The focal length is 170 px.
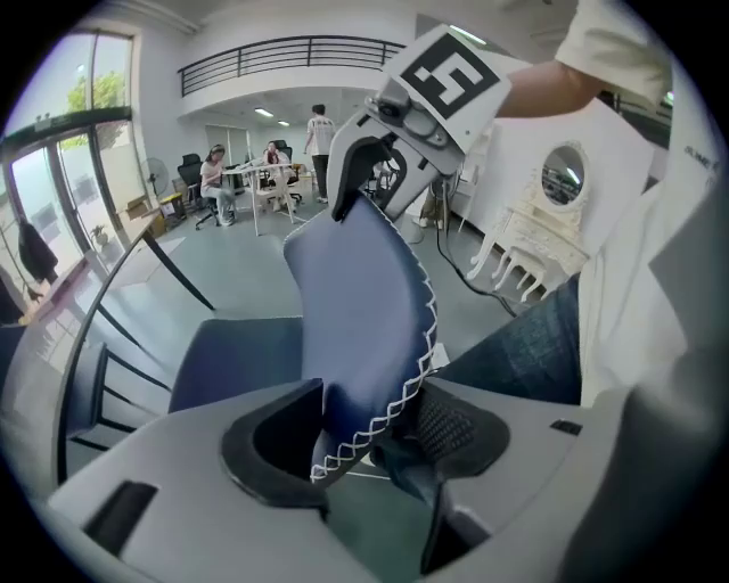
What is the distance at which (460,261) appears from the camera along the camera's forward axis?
183.4cm

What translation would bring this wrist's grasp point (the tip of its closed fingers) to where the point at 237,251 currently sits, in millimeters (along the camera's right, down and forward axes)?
(-1334, -522, 1438)

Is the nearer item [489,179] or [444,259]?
[444,259]

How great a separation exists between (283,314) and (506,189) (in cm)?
340.3

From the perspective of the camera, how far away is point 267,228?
196.0 centimetres

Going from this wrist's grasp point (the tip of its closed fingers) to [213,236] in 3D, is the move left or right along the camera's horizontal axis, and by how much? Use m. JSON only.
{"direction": "left", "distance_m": 1.983}

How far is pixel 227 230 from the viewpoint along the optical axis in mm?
1900

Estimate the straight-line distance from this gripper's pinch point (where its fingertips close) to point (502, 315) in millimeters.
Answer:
1650

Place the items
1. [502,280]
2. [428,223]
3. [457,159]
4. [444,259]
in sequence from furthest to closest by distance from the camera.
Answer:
[428,223]
[444,259]
[502,280]
[457,159]

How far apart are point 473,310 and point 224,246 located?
257.2 cm

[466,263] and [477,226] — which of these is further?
[477,226]

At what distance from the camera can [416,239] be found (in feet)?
6.693

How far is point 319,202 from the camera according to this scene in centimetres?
291.7

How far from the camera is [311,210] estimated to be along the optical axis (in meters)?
2.546

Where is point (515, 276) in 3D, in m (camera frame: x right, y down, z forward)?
(1.902, -0.242, 1.733)

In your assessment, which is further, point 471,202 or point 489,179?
point 471,202

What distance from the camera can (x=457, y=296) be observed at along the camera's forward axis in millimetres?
1352

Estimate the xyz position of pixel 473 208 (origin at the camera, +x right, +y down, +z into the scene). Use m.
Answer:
(2.032, -1.604, 2.667)

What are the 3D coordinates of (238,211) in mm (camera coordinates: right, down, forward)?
(-2221, -1505, 2490)

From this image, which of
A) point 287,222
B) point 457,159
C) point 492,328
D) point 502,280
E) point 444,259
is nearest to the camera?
point 457,159

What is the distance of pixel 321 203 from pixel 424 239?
1963 mm

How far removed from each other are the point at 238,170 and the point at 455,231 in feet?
10.306

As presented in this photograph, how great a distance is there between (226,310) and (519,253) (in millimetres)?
2479

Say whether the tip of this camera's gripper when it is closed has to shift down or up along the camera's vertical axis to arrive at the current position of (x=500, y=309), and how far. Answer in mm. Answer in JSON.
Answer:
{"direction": "down", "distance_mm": 70}

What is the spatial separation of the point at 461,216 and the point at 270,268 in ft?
11.129

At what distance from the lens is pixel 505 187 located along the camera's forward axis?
6.484 feet

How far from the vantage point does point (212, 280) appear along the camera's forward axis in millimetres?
1200
